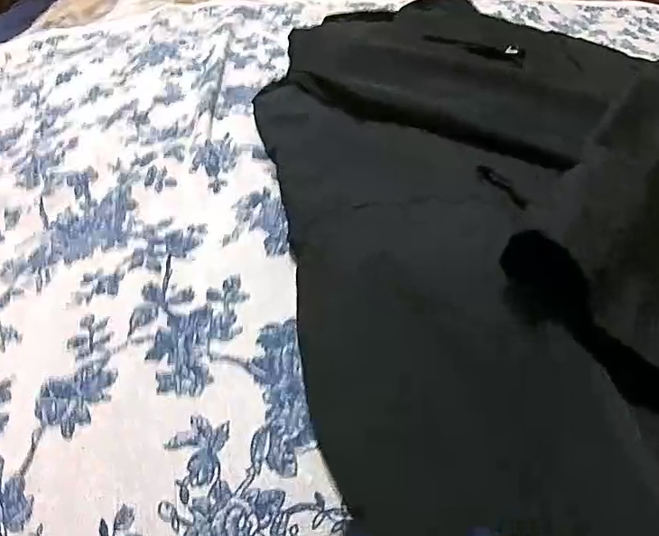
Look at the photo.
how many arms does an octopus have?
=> eight arms
What's the straight distance from the spot at pixel column 477, row 380 over to the large black coat near column 529, row 304? A rough figure will do. Answer in a sentence.
=> I get 4 cm.
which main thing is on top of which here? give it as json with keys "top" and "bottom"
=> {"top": "black garment", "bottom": "floral cloth"}
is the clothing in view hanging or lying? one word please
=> lying
Please tell me whether the spot at pixel column 477, row 380 or the spot at pixel column 90, row 167 is farther from the camera. Answer in a sentence.
=> It would be the spot at pixel column 90, row 167.
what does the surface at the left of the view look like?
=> it's a white cloth with a blue flower and leaf print.
From where the camera is, is the spot at pixel column 354, row 200 the more distant one compared to the spot at pixel column 505, row 48? Reply YES or NO.
=> NO.
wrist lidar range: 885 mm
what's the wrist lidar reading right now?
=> the wrist lidar reads 885 mm.
Order the large black coat near column 529, row 304 and the spot at pixel column 244, row 98 by distance to the camera: which is closest? Answer in a sentence.
=> Pretty sure it's the large black coat near column 529, row 304.
